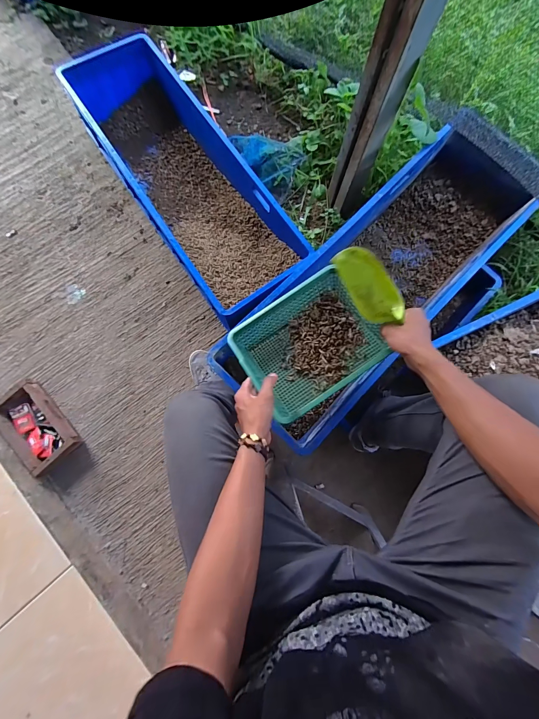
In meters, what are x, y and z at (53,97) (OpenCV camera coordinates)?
(-0.877, -1.063, 1.188)

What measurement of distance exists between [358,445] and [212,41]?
1.59 meters

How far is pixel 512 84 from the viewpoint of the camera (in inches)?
37.76

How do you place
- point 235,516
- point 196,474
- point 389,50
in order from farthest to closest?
point 389,50 → point 196,474 → point 235,516

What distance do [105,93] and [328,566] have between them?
1.66 metres

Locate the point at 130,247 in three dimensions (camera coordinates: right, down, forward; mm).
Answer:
(-514, -414, 1078)

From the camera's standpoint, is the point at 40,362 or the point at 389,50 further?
the point at 40,362

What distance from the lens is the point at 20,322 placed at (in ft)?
3.42

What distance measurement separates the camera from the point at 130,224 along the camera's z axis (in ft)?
3.59

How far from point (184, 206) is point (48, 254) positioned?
52.3cm

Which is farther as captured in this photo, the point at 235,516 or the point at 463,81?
the point at 463,81

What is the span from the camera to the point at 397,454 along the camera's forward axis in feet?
3.06

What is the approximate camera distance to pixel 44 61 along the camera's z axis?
123.3 centimetres

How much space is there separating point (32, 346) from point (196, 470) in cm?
94.8

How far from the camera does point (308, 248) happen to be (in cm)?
87.8

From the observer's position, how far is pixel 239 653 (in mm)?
304

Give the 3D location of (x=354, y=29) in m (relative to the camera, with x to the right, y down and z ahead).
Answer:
(0.311, -1.204, 1.067)

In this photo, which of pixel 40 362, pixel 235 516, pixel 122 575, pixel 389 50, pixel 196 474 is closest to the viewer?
pixel 235 516

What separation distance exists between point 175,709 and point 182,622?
0.236 ft

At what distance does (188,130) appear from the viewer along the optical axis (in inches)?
43.81

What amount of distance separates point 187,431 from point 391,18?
33.55 inches

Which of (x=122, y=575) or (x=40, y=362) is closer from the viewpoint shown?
(x=122, y=575)

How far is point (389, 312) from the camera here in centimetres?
47.0
